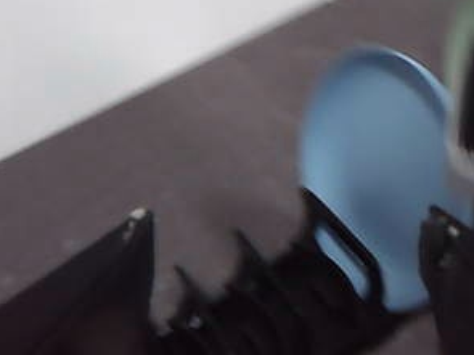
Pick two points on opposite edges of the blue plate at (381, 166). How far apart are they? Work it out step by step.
Real span ≈ 20.2 cm
Edges: (353, 50), (414, 308)
Apparent span = √((414 - 353)² + (308 - 50)²) = 265 px
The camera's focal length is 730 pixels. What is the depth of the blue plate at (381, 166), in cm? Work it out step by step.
Distance = focal length × real span / apparent span = 730 × 20.2 / 265 = 55.6 cm
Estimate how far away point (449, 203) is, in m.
0.519
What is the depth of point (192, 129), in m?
0.829
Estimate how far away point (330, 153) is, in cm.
62.7
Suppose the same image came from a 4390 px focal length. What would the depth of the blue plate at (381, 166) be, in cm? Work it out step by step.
Distance = focal length × real span / apparent span = 4390 × 20.2 / 265 = 334.6 cm
